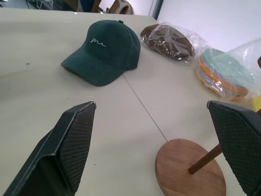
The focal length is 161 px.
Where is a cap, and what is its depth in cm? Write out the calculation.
Position in the image: (104, 51)
Edges: (85, 39), (126, 70)
Size in the image = sqrt((126 - 85)^2 + (70 - 39)^2) = 51 px
Physical size: about 15.1 cm
Depth = focal length * physical size / size in the image = 161 * 15.1 / 51 = 47.7 cm
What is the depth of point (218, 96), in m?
0.55
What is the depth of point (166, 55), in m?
0.63
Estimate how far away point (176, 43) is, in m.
0.61
